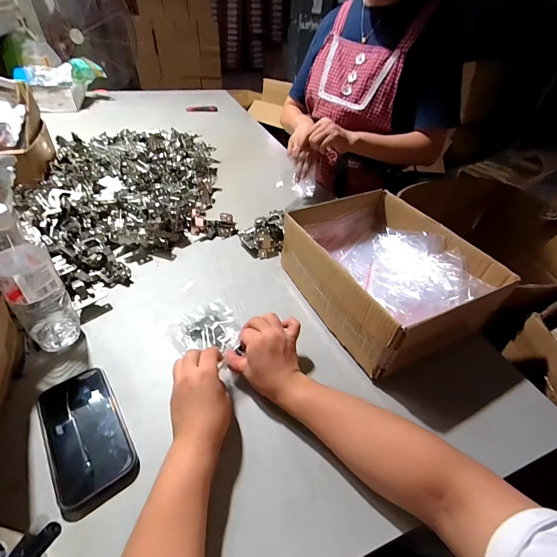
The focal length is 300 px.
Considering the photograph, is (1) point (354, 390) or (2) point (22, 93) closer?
(1) point (354, 390)

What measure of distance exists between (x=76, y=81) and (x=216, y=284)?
1440mm

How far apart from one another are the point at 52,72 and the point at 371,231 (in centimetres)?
156.3

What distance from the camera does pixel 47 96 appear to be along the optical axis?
1.279 m

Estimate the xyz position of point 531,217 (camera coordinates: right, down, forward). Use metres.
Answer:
(0.734, -0.178, 0.870)

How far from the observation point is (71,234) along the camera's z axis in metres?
0.617

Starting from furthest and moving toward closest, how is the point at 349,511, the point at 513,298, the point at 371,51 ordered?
the point at 371,51
the point at 513,298
the point at 349,511

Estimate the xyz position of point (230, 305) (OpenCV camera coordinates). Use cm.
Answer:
(-8.8, 5.0, 55.2)

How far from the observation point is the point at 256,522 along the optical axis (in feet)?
1.091

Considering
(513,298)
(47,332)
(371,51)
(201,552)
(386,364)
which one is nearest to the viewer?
(201,552)

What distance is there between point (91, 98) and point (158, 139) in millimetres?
819

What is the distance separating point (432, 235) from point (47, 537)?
2.152ft

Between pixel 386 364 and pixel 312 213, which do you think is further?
pixel 312 213

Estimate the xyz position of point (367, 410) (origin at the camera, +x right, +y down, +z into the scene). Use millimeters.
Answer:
(104, 154, 350)

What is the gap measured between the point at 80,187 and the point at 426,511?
0.905m

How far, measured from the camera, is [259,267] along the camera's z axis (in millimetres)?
635

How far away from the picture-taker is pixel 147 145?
3.166ft

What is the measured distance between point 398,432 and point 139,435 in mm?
318

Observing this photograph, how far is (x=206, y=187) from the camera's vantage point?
2.674 ft

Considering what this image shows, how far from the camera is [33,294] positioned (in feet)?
1.285

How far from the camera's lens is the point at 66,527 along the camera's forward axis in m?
0.312

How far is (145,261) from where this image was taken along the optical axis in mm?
636

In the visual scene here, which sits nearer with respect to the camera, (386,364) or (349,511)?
(349,511)
